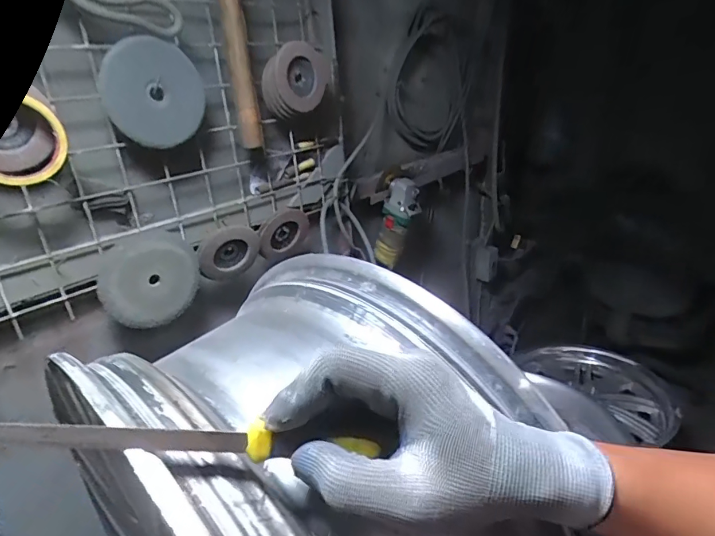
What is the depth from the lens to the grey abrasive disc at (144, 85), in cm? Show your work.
Edges: (151, 35), (151, 147)
True span across the view ≈ 13.5 cm
Span in the image = 147 - 35 = 112 px
Focal length ≈ 450 px
Depth = focal length · true span / span in the image = 450 · 13.5 / 112 = 54.2 cm
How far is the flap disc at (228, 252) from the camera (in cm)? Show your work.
Edges: (197, 252), (258, 252)
True span across the view ≈ 9.0 cm
Span in the image = 258 - 197 = 61 px
Depth = focal length · true span / span in the image = 450 · 9.0 / 61 = 66.4 cm
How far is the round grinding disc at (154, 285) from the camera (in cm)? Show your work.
Edges: (97, 279), (200, 279)
True span across the view ≈ 13.7 cm
Span in the image = 200 - 97 = 103 px
Depth = focal length · true span / span in the image = 450 · 13.7 / 103 = 59.9 cm
